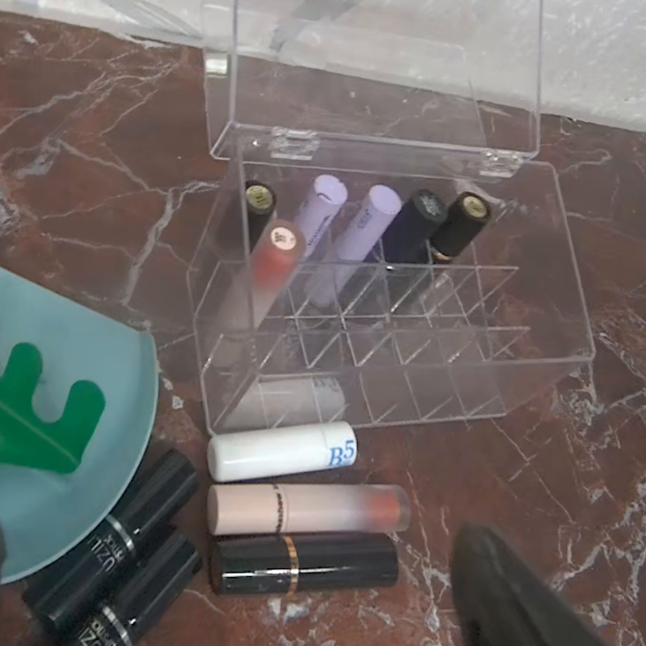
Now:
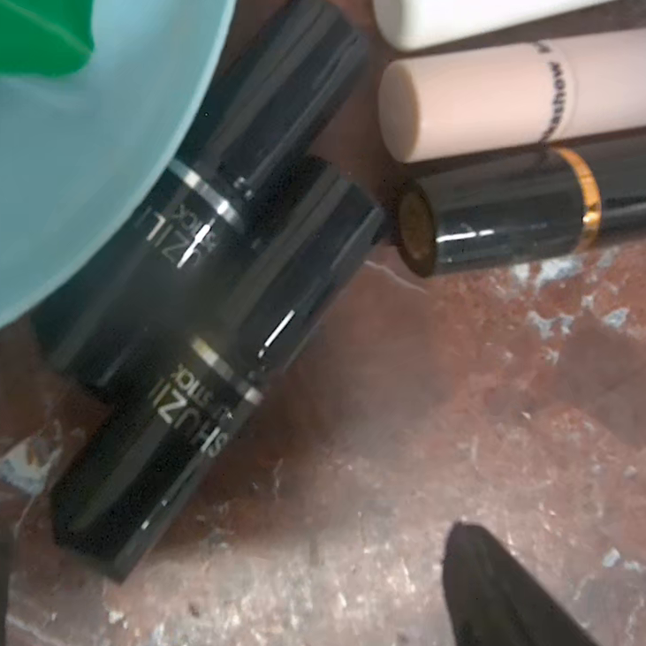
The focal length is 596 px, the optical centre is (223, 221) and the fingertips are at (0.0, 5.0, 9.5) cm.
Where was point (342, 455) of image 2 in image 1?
out of view
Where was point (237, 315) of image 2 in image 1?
[127, 599]
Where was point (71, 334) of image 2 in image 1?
[46, 594]
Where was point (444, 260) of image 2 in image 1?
[227, 586]
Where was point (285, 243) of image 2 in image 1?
[153, 565]
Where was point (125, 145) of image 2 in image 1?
[86, 506]
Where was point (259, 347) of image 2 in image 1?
[135, 618]
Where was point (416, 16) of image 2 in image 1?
[220, 466]
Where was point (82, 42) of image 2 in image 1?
[77, 461]
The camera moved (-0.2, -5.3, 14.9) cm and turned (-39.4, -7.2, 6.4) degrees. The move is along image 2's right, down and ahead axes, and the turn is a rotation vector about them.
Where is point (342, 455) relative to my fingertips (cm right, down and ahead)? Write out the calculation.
In image 1: out of view, so can't triangulate
Depth ≈ 12.2 cm
Right of the camera ≈ 2.4 cm
Down from the camera ≈ 4.5 cm
From the fingertips = (right, down, depth) - fingertips = (2.4, 4.5, 12.2) - (0.0, 5.0, 9.5) = (2.4, -0.5, 2.7) cm
Between the fingers? no
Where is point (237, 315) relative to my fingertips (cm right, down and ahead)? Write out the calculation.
In image 1: (127, 599)
Lens distortion: small, but non-square pixels can throw off triangulation
Depth ≈ 10.2 cm
Right of the camera = (x - centre x) * depth / focal length = (237 - 223) * 10.2 / 596 = 0.2 cm
Down from the camera = (y - centre y) * depth / focal length = (315 - 221) * 10.2 / 596 = 1.6 cm
From the fingertips = (right, down, depth) - fingertips = (0.2, 1.6, 10.2) - (0.0, 5.0, 9.5) = (0.2, -3.4, 0.7) cm
Between the fingers? no
